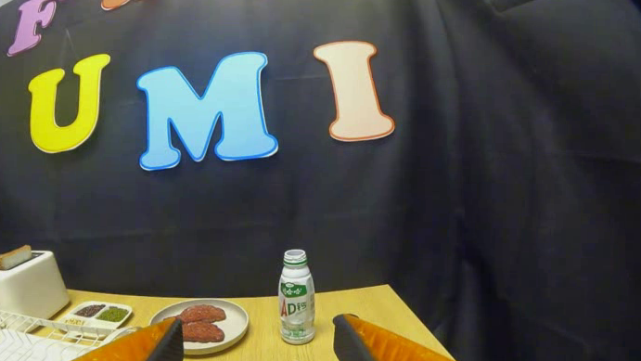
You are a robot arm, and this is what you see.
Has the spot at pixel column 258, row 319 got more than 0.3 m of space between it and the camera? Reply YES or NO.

YES

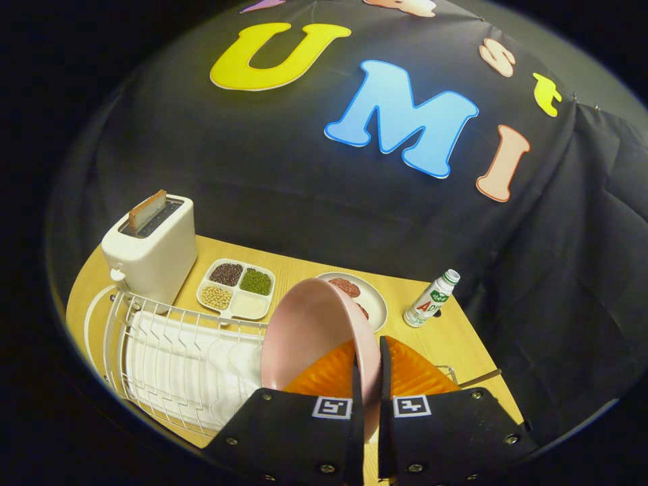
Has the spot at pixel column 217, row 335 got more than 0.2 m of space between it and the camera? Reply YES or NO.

YES

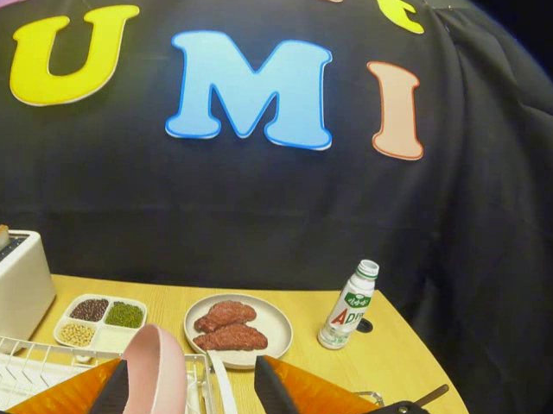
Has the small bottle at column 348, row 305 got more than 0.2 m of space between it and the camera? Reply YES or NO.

YES

